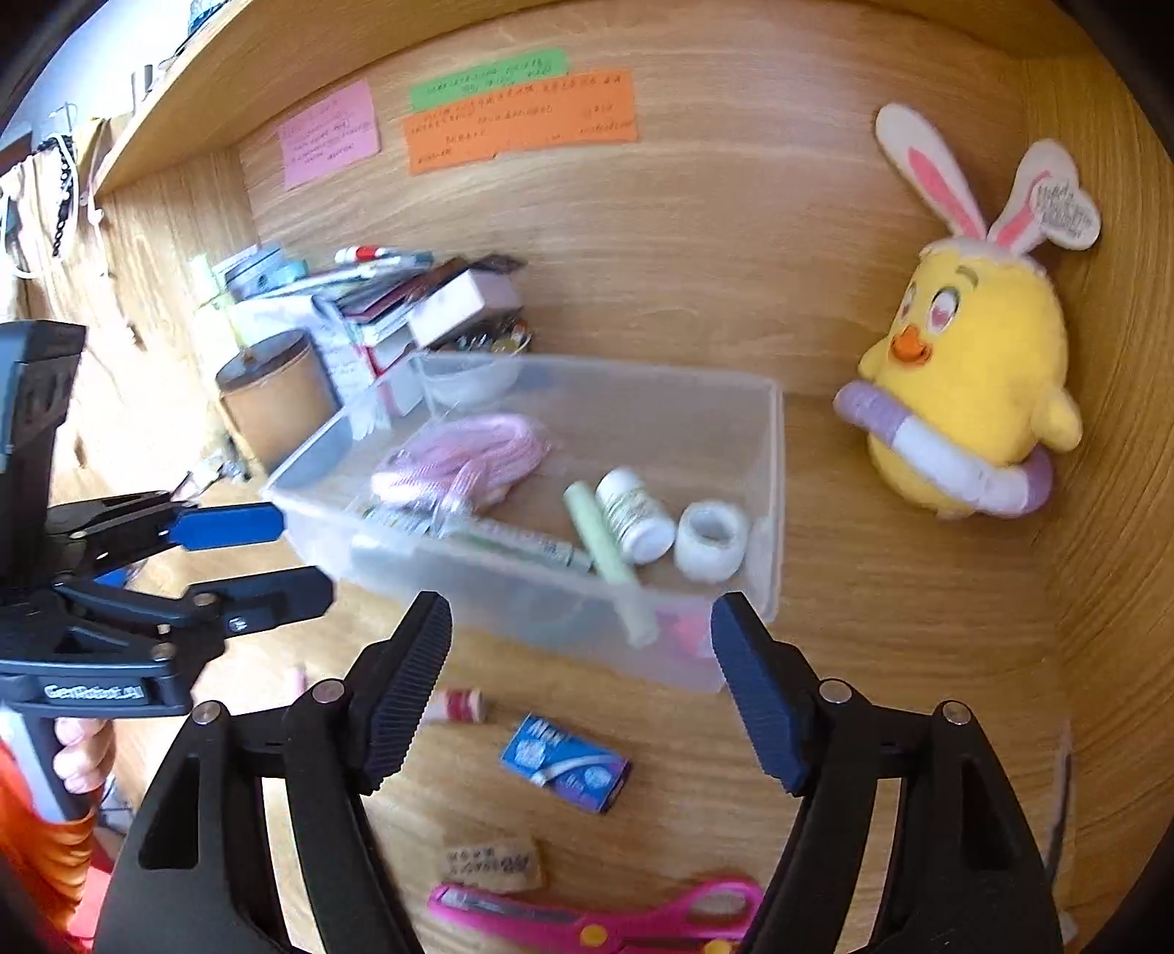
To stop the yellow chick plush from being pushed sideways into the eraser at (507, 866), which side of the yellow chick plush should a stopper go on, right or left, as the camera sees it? left
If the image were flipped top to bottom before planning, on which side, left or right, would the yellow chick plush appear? right
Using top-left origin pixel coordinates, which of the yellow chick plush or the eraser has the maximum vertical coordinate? the eraser
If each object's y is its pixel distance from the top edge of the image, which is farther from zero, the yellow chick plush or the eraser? the eraser
